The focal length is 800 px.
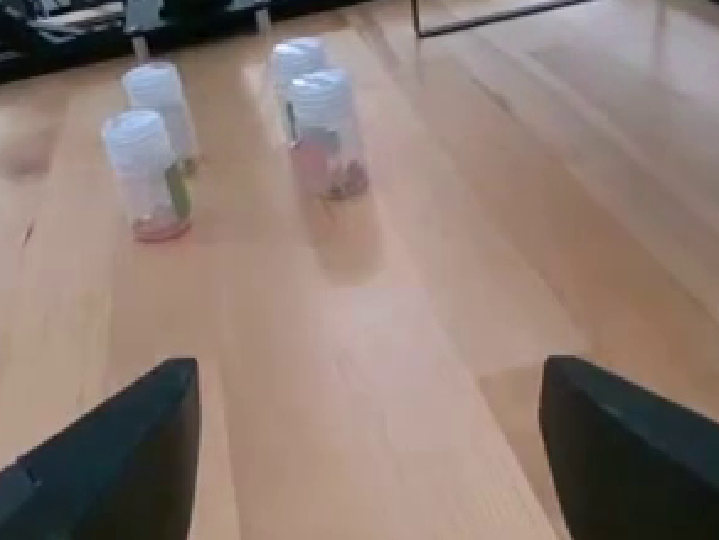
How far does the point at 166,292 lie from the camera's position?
0.37 m

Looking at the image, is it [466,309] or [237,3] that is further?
[237,3]

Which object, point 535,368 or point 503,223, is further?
point 503,223

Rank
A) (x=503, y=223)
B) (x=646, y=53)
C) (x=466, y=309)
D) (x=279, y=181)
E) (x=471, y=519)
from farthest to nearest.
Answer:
(x=646, y=53)
(x=279, y=181)
(x=503, y=223)
(x=466, y=309)
(x=471, y=519)

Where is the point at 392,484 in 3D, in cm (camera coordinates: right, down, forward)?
(1.0, 7.0, 26.4)

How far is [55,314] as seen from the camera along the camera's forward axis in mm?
371

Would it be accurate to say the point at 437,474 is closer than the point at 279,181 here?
Yes

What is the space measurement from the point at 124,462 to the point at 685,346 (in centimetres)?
26.9

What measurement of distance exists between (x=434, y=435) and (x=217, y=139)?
0.977 feet

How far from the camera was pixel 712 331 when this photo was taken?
1.003 ft

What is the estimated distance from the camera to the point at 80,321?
1.194 ft

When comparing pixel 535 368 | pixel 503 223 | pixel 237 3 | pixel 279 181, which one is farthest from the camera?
pixel 237 3

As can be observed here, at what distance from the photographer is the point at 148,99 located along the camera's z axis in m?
0.44

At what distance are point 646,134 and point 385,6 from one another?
0.33 meters

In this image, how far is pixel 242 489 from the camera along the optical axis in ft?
0.88

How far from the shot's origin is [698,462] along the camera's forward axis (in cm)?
7.7

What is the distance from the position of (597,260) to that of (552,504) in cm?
13.4

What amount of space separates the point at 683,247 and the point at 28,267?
1.051 ft

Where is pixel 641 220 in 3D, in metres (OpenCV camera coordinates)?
(0.128, -0.023, 0.371)

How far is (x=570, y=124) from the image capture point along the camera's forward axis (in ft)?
1.51

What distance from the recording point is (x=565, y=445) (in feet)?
0.34

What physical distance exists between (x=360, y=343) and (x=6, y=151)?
1.162 feet

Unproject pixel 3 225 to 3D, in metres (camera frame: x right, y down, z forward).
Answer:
(-0.210, -0.026, 0.455)
